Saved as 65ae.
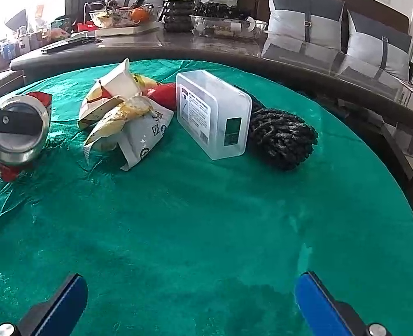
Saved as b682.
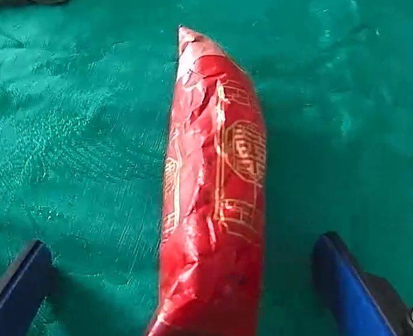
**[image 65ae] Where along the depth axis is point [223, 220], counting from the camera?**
~16.5 centimetres

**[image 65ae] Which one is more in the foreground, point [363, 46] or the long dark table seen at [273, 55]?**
The long dark table seen at [273, 55]

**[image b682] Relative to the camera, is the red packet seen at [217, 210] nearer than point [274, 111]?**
Yep

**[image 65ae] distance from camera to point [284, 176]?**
~21.1 centimetres

